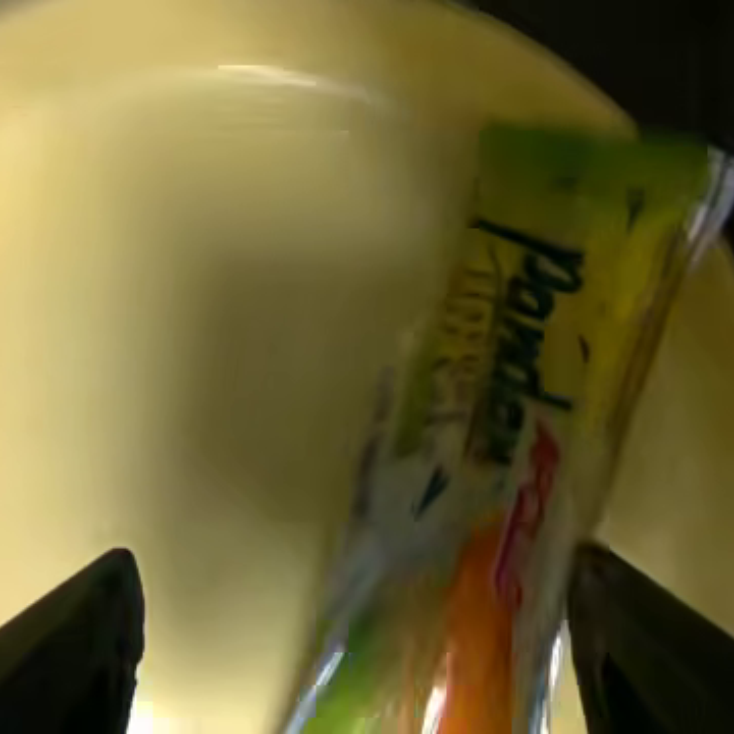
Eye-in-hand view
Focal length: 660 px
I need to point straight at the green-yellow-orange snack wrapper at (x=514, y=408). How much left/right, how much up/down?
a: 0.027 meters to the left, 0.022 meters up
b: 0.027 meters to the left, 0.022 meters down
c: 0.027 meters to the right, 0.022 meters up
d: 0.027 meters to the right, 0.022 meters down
c
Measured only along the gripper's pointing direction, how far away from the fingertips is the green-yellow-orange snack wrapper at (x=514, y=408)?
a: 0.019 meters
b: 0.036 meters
a
